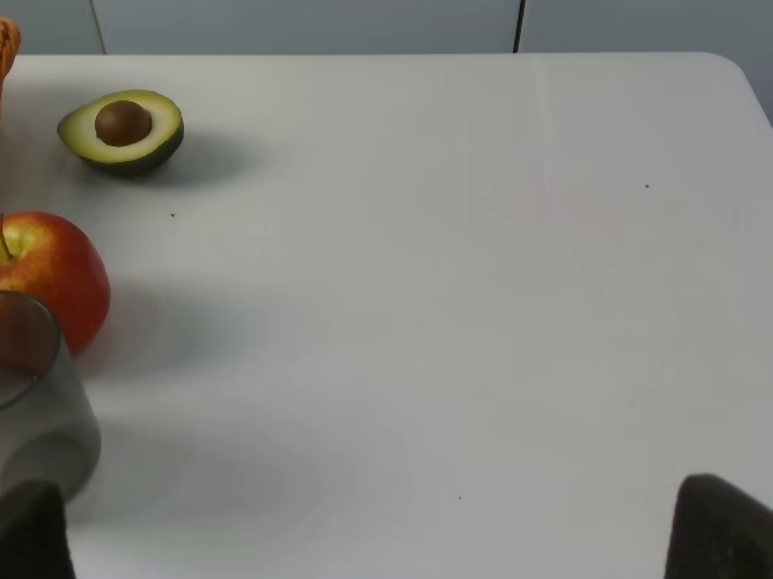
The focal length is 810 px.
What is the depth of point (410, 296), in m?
0.488
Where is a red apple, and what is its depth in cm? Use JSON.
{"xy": [30, 271], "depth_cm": 41.4}
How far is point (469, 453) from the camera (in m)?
0.417
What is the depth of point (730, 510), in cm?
10.3
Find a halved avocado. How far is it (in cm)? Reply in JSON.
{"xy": [121, 130], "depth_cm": 54.1}
